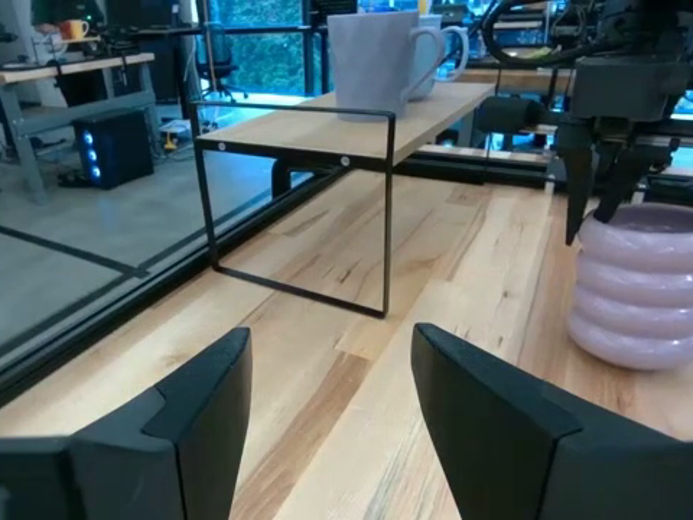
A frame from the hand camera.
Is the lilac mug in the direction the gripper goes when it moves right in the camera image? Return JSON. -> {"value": "yes"}
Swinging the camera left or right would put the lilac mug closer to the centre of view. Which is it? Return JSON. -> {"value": "right"}
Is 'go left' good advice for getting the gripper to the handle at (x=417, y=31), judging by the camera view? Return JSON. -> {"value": "no"}
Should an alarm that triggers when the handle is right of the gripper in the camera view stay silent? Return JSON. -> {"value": "no"}
